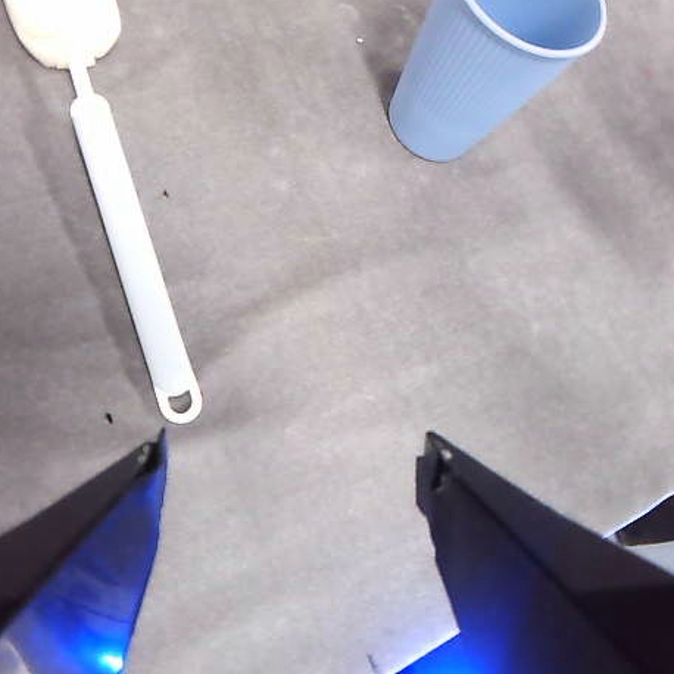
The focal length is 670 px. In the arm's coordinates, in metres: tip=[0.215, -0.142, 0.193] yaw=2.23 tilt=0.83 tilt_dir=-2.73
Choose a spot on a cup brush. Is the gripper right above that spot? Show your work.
Cup brush: pixel (115, 189)
Where the gripper would land: (188, 572)
Error right in the picture ≈ -0.048 m
Error up in the picture ≈ 0.168 m
Picture right, in the arm's axes = (cos(yaw), sin(yaw)) = (cos(2.23), sin(2.23)) = (-0.612, 0.790)
Picture up, in the arm's axes = (-sin(yaw), cos(yaw)) = (-0.790, -0.612)
Move = error right · picture right + error up · picture up = -0.048 · (-0.612, 0.790) + 0.168 · (-0.790, -0.612) = (-0.103, -0.141) m
Target = tip + move = (0.215, -0.142) + (-0.103, -0.141) = (0.112, -0.283) m
Distance to move = √((-0.103)² + (-0.141)²) = 0.175 m
Lined up (within 0.02 m)? 0.175 ≥ 0.02, so no
